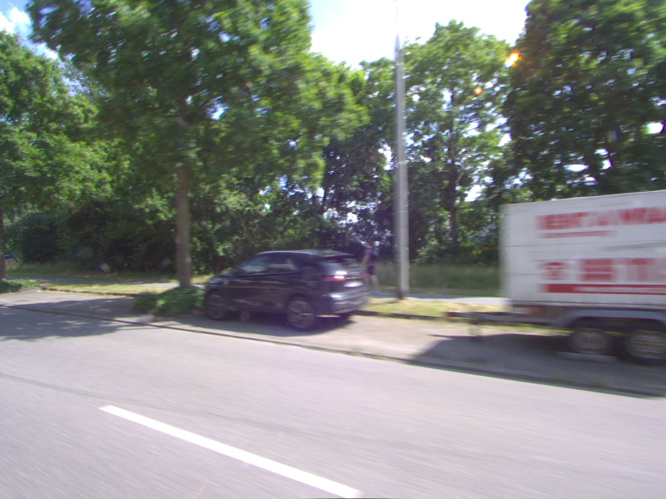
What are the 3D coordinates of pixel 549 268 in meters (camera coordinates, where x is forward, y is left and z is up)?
(6.13, -3.33, -0.28)

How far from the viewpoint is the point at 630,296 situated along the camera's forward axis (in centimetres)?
552

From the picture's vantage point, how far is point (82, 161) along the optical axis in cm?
1972

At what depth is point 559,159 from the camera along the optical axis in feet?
48.6

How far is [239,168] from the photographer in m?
13.7

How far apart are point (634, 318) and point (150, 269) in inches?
1238

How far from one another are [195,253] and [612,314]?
21963 millimetres

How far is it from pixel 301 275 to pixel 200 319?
338 centimetres

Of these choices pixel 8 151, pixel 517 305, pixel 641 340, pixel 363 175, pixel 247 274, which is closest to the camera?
pixel 641 340

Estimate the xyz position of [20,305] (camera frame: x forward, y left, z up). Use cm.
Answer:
(1449, 1069, -183)

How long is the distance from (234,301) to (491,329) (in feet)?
18.9

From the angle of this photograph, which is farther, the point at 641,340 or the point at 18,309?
the point at 18,309

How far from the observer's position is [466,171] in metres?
25.9

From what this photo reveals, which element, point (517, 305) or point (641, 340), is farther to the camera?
point (517, 305)

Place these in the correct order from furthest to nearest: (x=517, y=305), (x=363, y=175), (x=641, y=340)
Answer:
(x=363, y=175) > (x=517, y=305) > (x=641, y=340)

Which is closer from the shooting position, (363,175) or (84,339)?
(84,339)

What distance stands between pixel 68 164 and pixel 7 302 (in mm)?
7124

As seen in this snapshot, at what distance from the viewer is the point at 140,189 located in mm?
23506

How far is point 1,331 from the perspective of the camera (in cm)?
940

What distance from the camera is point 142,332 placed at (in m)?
9.11

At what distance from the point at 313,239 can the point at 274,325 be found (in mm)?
26626

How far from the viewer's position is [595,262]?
228 inches

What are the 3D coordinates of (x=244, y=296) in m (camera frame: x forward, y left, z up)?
(9.47, 2.02, -1.04)
